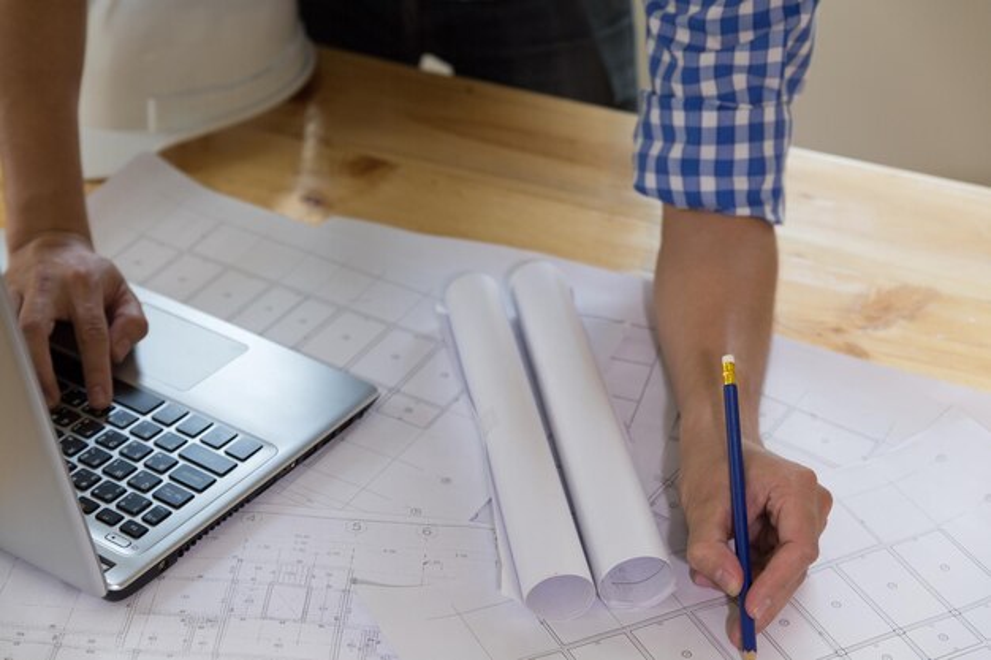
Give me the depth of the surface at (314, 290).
Around 6.1 feet.
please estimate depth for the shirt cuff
Estimated at 5.9 feet.
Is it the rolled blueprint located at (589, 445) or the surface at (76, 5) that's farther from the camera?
The surface at (76, 5) is the more distant one.
